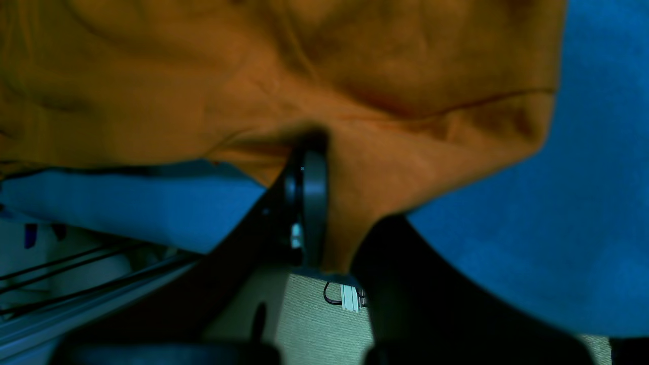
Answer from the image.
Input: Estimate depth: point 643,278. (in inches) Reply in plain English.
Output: From the lens, point 643,278 is about 3.4 inches away.
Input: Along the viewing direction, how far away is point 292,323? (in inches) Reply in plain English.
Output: Measured from the camera, point 292,323 is 43.8 inches away.
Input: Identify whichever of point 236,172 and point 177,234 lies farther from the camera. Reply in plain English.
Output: Ranking point 236,172 and point 177,234 by depth, the farther comes out as point 177,234.
